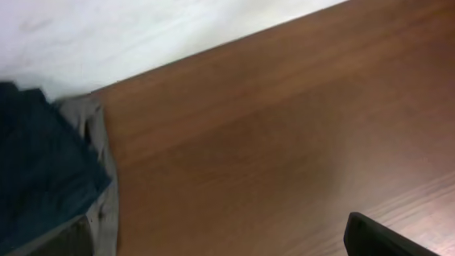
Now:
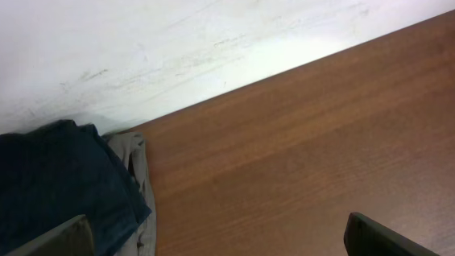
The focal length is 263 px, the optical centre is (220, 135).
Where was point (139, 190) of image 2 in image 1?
[98, 158]
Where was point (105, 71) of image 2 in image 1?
[50, 22]
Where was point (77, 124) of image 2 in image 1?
[20, 87]
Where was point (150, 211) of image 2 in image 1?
[110, 180]
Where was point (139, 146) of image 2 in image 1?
[96, 112]
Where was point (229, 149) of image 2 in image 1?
[194, 114]
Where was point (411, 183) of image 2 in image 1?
[366, 144]
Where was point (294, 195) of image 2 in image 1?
[259, 158]
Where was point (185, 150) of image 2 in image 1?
[147, 116]
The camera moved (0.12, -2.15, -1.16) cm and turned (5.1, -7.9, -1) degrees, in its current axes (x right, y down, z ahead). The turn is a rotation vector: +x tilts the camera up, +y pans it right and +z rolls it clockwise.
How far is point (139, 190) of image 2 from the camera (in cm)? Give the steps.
In image 1: (98, 158)
Lens distortion: small
Without the rotation = (98, 158) rotated by (-5.1, 7.9, 1) degrees = (138, 178)
Disparity in y = 178 - 190 = -12 px
Pixels from centre = 178 - 135 = 43 px
Depth = (focal length * move down - pixels from centre * move ahead) / disparity = (263 * (-2.15) - 43 * (-1.16)) / (-12) = (-565.45 - (-49.88)) / (-12) = -515.57 / (-12) = 43.0 cm
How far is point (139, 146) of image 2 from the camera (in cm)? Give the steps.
In image 1: (96, 112)
Lens distortion: small
Without the rotation = (96, 112) rotated by (-5.1, 7.9, 1) degrees = (138, 134)
Disparity in y = 134 - 146 = -12 px
Pixels from centre = 134 - 135 = -1 px
Depth = (focal length * move down - pixels from centre * move ahead) / disparity = (263 * (-2.15) - (-1) * (-1.16)) / (-12) = (-565.45 - 1.16) / (-12) = -566.61 / (-12) = 47.2 cm
